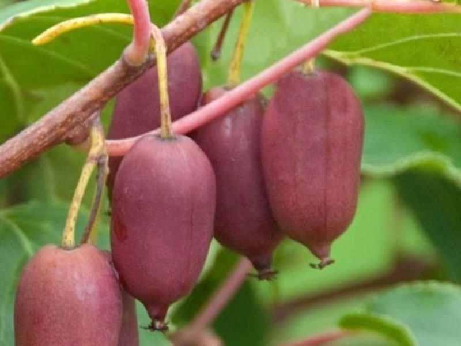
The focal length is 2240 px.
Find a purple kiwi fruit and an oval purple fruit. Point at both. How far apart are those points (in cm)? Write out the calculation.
Purple kiwi fruit: at (313, 157), depth ≈ 49.1 cm
Oval purple fruit: at (162, 219), depth ≈ 46.6 cm
Offset across the image ≈ 3.5 cm
Depth offset = 49.1 - 46.6 = 2.5 cm
Distance = sqrt(offset across the image^2 + depth offset^2) = sqrt(3.5^2 + 2.5^2) = 4.3 cm
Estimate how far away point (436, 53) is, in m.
0.523
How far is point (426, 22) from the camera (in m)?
0.516
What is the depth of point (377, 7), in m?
0.495
